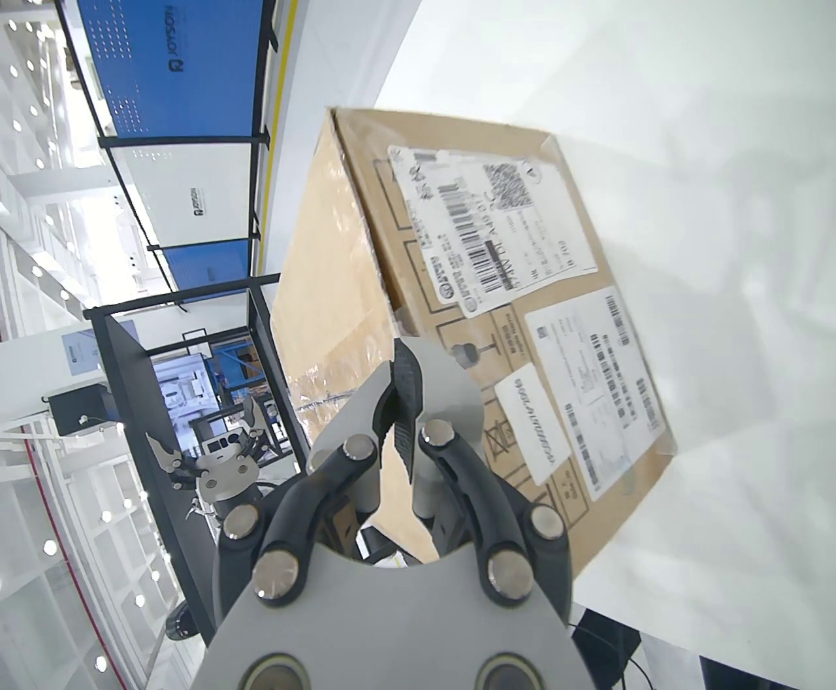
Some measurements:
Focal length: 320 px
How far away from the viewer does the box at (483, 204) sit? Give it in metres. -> Approximately 0.160 m
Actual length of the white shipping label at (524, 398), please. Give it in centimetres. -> Approximately 5.1 cm
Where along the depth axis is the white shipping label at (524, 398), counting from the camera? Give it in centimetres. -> Approximately 15.1 cm
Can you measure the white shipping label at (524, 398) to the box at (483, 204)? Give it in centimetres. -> Approximately 10.1 cm
